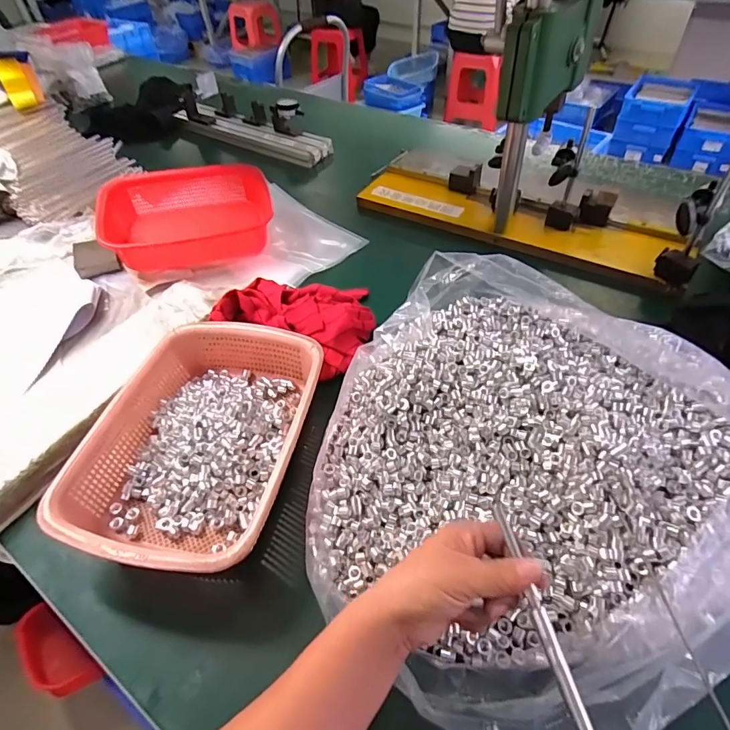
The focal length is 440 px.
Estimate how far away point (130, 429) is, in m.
0.468
